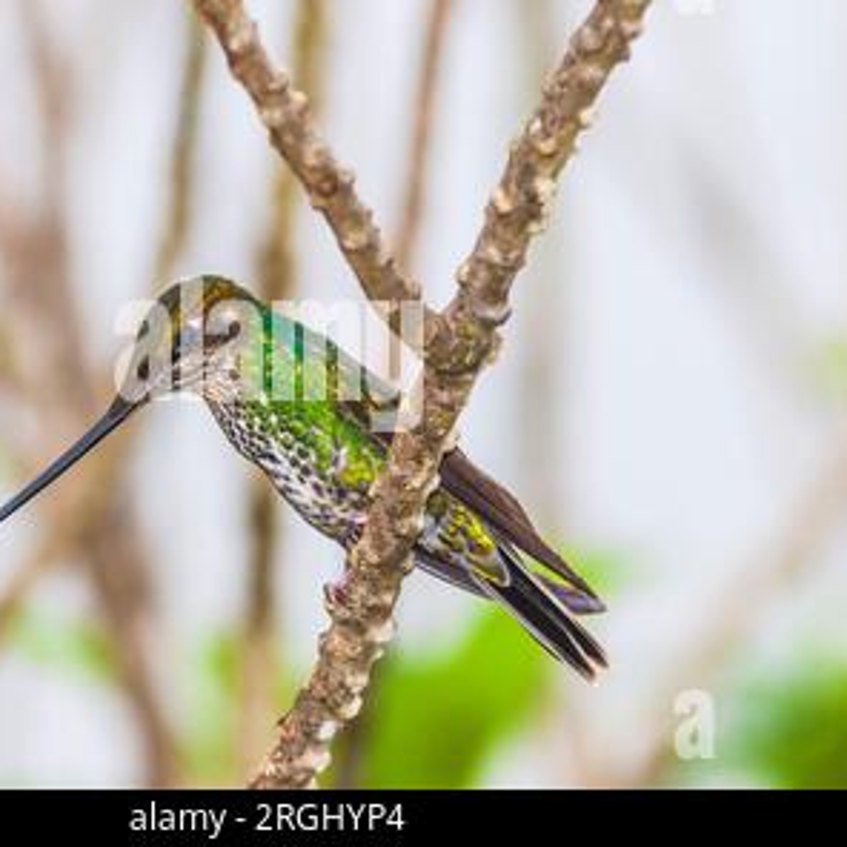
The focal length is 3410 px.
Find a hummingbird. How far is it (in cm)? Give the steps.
Position in the image: (307, 459)
Opposite edges: (113, 402), (599, 602)
Size in the image = √((599 − 113)² + (602 − 402)²) = 526 px
Real size ≈ 10.3 cm
Depth = focal length × real size ÷ size in the image = 3410 × 10.3 ÷ 526 = 66.8 cm
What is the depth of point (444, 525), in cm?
67.7
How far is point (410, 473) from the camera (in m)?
0.625
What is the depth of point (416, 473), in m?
0.625
